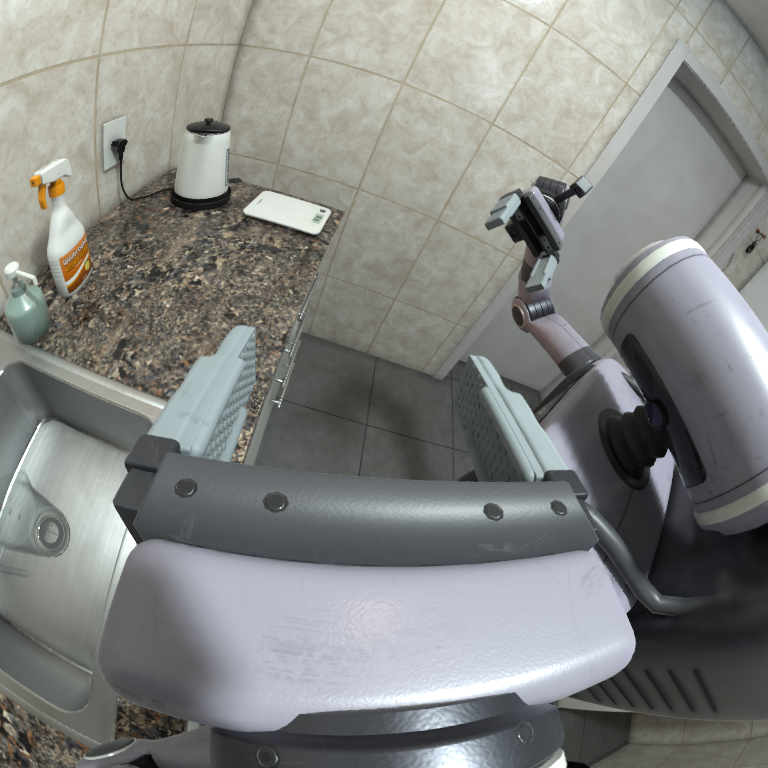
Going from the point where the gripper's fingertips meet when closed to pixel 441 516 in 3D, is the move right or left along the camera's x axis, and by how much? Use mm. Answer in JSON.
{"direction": "right", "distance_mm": 22}

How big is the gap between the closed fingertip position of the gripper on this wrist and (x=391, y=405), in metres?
1.634

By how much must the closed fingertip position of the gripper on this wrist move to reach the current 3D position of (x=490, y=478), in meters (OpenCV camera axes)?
(0.049, 0.042, -0.035)

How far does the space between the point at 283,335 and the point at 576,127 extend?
124.6cm

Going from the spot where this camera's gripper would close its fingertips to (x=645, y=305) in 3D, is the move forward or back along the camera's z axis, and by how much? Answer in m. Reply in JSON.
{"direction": "forward", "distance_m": 0.051}

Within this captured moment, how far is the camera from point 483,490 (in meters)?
0.070

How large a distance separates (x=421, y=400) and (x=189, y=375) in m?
1.801

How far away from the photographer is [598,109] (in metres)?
0.777

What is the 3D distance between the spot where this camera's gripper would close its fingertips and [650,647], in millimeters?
332

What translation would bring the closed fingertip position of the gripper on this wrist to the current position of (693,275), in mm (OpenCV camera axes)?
(241, -73, 20)

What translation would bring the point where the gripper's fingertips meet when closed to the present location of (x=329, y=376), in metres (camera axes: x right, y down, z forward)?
(-0.269, -0.031, 1.588)

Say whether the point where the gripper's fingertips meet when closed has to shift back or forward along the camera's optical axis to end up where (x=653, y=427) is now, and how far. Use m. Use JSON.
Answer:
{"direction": "forward", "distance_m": 0.061}

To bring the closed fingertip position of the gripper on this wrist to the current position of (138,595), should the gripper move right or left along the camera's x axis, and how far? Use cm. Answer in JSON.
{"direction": "left", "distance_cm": 2.6}

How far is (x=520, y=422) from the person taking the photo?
11.2 cm

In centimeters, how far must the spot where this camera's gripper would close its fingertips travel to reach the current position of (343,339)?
173.3

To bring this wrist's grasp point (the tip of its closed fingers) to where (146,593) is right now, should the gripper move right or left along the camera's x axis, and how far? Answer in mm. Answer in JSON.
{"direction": "left", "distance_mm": 25}

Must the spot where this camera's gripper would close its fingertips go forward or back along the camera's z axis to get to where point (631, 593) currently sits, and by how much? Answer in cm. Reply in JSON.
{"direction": "forward", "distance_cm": 4.6}

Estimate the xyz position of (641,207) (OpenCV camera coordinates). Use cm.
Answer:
(126.0, -86.4, 118.7)

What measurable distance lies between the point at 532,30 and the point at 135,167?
4.267 ft

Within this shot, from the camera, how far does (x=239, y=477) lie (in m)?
0.061
